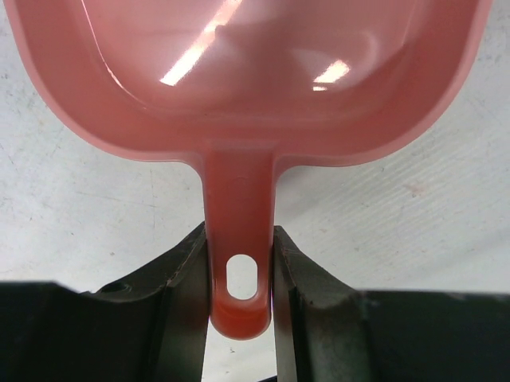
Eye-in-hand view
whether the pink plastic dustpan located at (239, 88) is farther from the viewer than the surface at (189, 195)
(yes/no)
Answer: no
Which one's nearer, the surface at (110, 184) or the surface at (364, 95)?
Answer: I'd say the surface at (364, 95).
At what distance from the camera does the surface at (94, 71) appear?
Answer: Around 11.9 centimetres.
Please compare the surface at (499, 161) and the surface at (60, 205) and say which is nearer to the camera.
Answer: The surface at (499, 161) is in front.
